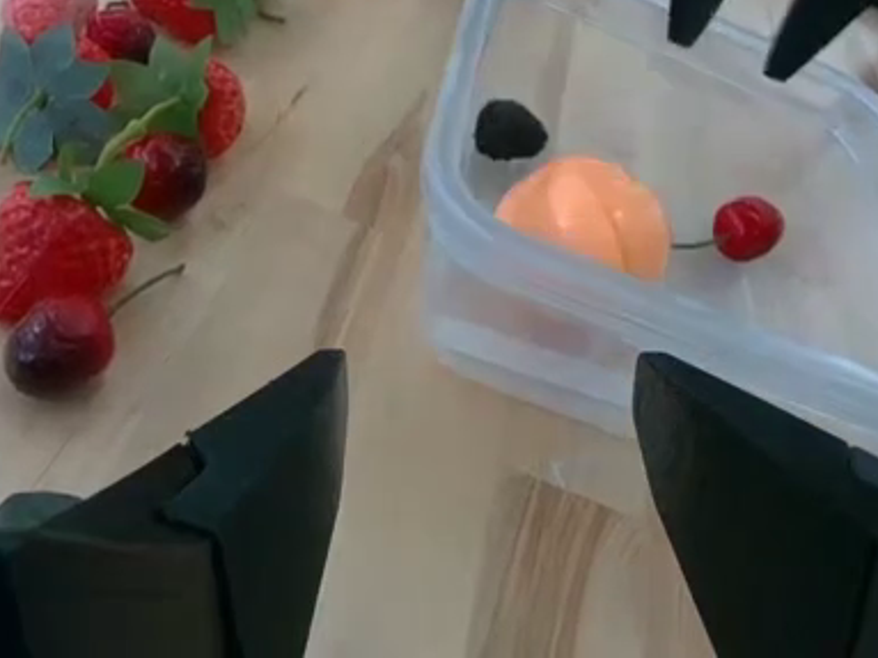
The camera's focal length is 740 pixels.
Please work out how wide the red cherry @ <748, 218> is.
Roughly 26 millimeters.
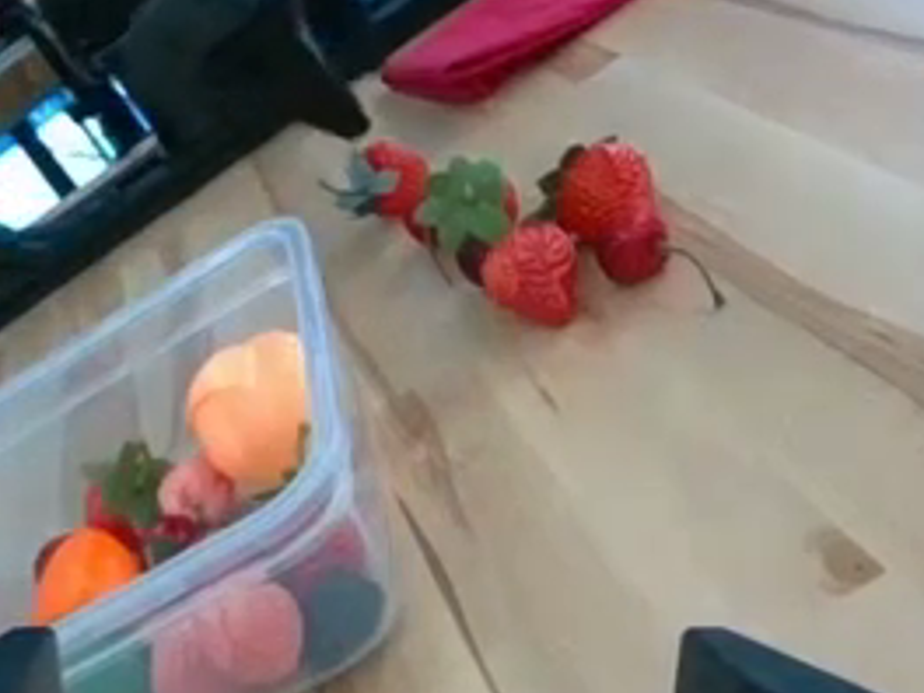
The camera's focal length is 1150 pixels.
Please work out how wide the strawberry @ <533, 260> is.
Roughly 29 millimeters.
